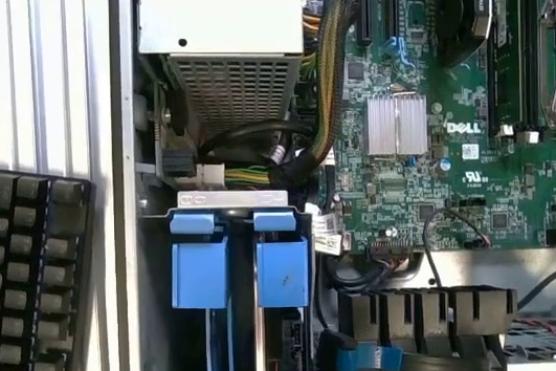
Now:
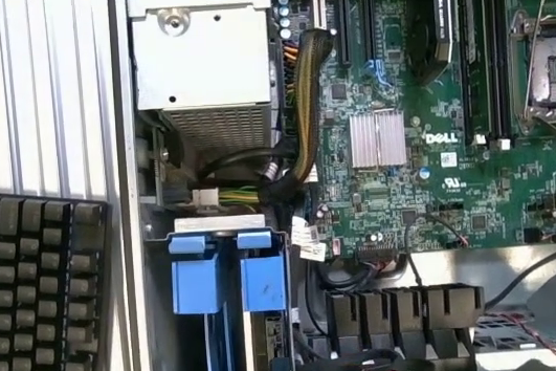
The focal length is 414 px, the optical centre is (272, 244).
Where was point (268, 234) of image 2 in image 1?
[291, 214]
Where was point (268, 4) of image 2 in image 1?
out of view
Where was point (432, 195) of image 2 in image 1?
[452, 189]
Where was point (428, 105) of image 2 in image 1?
[451, 91]
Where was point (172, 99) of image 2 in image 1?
[182, 42]
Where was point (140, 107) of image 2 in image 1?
[143, 50]
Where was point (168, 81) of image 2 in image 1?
[177, 24]
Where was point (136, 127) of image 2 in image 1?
[135, 79]
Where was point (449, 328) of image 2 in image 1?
[478, 335]
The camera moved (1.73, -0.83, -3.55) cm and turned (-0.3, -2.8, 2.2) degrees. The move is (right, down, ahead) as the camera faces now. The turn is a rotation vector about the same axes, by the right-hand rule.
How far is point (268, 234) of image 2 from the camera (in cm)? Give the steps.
Match in image 1: (291, 214)
Lens distortion: small
With the camera's turn undone = (291, 214) rotated by (0.3, 2.8, -2.2) degrees = (310, 211)
Disparity in x = 310 − 268 = 42 px
Pixels from centre = 310 − 272 = 38 px
Depth = (focal length × move right − pixels from centre × move ahead) / disparity = (414 × 1.73 − 38 × (-3.55)) / 42 = (716.22 − (-134.9)) / 42 = 851.12 / 42 = 20.3 cm
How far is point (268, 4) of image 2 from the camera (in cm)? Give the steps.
Match in image 1: out of view, so can't triangulate
Depth ≈ 19.0 cm
